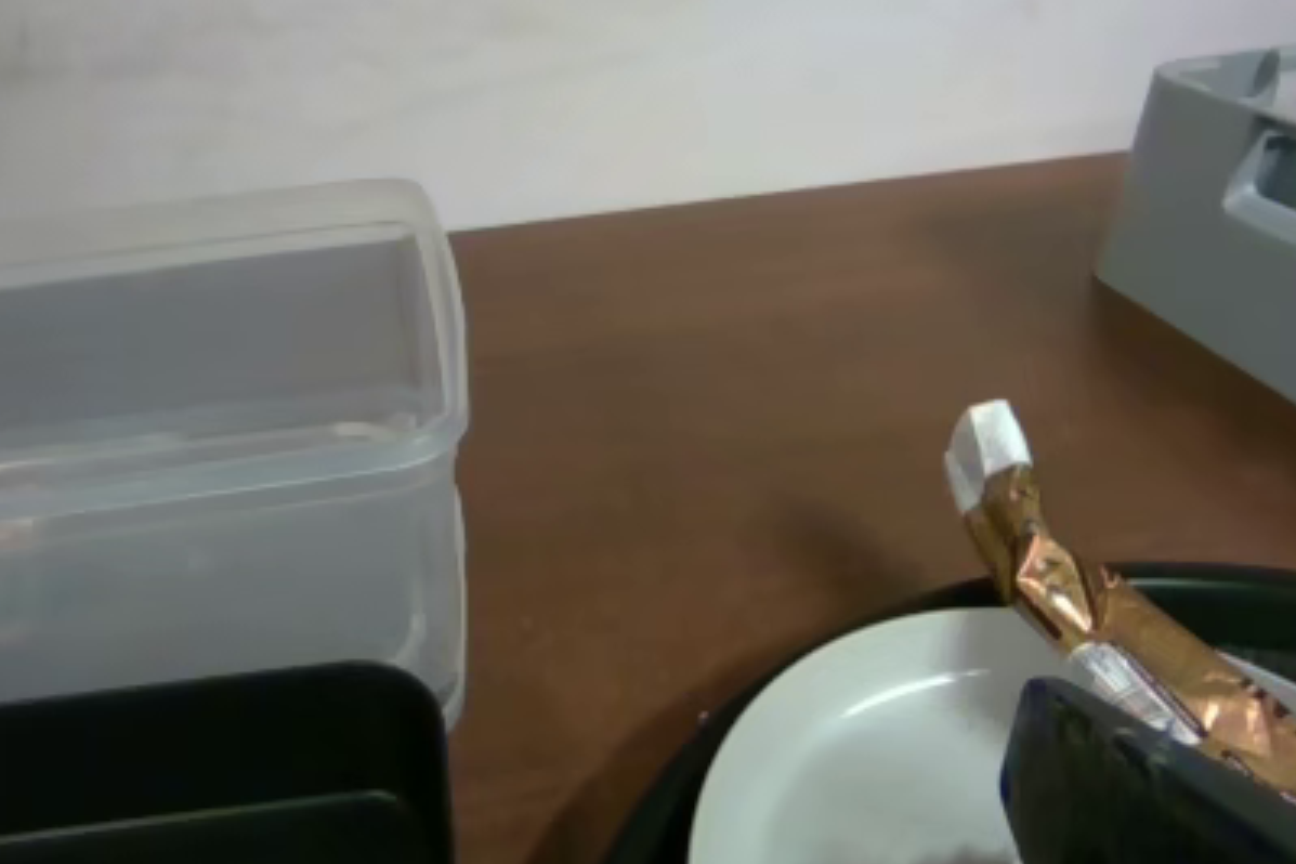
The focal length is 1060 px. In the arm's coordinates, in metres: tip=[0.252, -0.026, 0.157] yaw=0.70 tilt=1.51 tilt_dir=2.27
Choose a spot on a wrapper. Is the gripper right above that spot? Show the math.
Wrapper: pixel (1118, 644)
Going straight down, the gripper lands: below the picture
Offset right in the picture ≈ 0.154 m
Offset up in the picture ≈ 0.137 m
Picture right, in the arm's axes = (cos(yaw), sin(yaw)) = (cos(0.70), sin(0.70)) = (0.765, 0.644)
Picture up, in the arm's axes = (-sin(yaw), cos(yaw)) = (-0.644, 0.765)
Move = offset right × picture right + offset up × picture up = 0.154 × (0.765, 0.644) + 0.137 × (-0.644, 0.765) = (0.030, 0.204) m
New position = tip + move = (0.252, -0.026) + (0.030, 0.204) = (0.282, 0.178) m
Distance to move = √(0.030² + 0.204²) = 0.206 m
Lined up (within 0.02 m)? 0.206 ≥ 0.02, so no
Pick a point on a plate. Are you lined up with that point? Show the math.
Plate: pixel (826, 790)
Going straight down, the gripper lands: below the picture
Offset right in the picture ≈ 0.074 m
Offset up in the picture ≈ 0.116 m
Picture right, in the arm's axes = (cos(yaw), sin(yaw)) = (cos(0.70), sin(0.70)) = (0.765, 0.644)
Picture up, in the arm's axes = (-sin(yaw), cos(yaw)) = (-0.644, 0.765)
Move = offset right × picture right + offset up × picture up = 0.074 × (0.765, 0.644) + 0.116 × (-0.644, 0.765) = (-0.018, 0.136) m
New position = tip + move = (0.252, -0.026) + (-0.018, 0.136) = (0.234, 0.110) m
Distance to move = √((-0.018)² + 0.136²) = 0.137 m
Lined up (within 0.02 m)? 0.137 ≥ 0.02, so no
